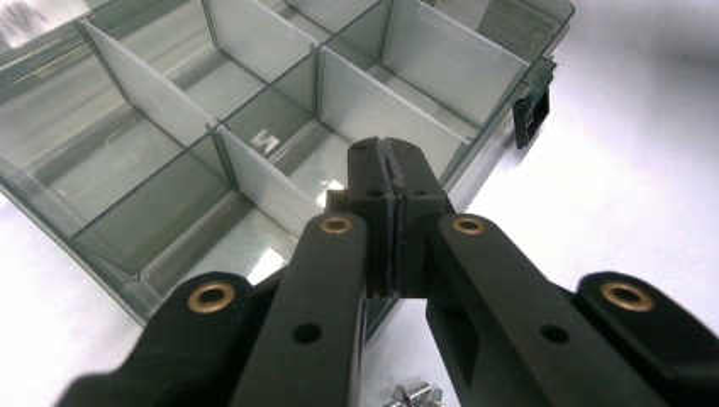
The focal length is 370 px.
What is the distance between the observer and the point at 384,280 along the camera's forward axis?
0.275 feet

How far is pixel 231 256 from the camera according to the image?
13.4 cm

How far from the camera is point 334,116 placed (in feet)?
0.509

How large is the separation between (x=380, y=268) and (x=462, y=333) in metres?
0.023

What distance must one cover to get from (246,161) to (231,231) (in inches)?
1.44

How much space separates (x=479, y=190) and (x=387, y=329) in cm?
7.2

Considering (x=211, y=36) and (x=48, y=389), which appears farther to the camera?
(x=211, y=36)

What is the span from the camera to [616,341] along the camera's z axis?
51 mm

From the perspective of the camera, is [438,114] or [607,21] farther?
[607,21]

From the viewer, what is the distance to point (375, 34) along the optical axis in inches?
6.26

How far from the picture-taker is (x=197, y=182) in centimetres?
12.1

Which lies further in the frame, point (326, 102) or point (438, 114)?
point (438, 114)

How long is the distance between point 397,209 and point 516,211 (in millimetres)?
99

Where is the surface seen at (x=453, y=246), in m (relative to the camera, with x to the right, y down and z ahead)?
(0.017, 0.008, 0.066)

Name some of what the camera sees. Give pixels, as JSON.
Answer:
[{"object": "box", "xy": [255, 144]}]

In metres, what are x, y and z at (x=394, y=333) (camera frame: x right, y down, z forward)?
(0.012, 0.046, 0.129)

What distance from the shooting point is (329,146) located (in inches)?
6.34

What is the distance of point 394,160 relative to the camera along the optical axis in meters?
0.093
